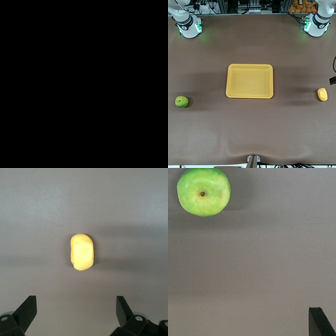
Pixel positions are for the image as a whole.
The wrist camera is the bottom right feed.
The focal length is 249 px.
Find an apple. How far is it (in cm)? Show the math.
Location: (204, 190)
Opposite edges: (177, 191), (230, 191)
Apparent size = 230 - 177 = 53 px
True size ≈ 7.9 cm
Distance = focal length * true size / apparent size = 249 * 7.9 / 53 = 37.1 cm
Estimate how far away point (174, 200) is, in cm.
43.3
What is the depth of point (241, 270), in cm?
47.8
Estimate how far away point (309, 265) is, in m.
0.474
